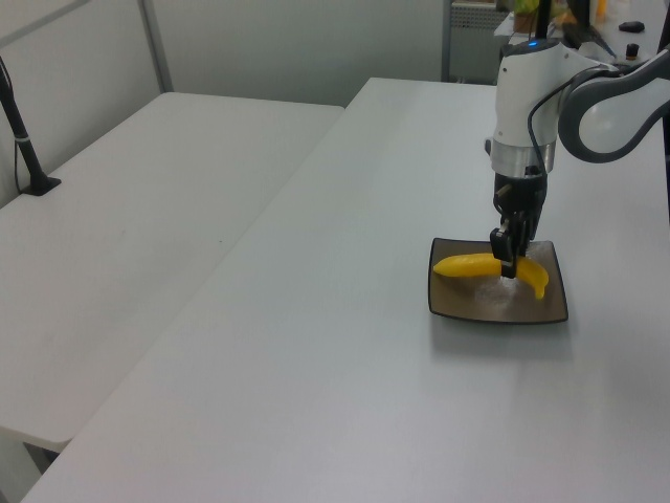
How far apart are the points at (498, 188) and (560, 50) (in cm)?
20.9
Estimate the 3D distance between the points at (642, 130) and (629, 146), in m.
0.023
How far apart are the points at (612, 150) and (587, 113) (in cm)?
5.7
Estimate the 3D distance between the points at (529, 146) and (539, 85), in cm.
8.5
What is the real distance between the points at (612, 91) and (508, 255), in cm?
29.4
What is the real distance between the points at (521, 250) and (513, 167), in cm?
17.6
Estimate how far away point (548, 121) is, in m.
0.879
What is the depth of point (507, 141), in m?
0.900
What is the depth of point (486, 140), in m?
1.002
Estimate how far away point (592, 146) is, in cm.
78.4
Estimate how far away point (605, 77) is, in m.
0.808
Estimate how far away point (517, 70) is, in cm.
84.8
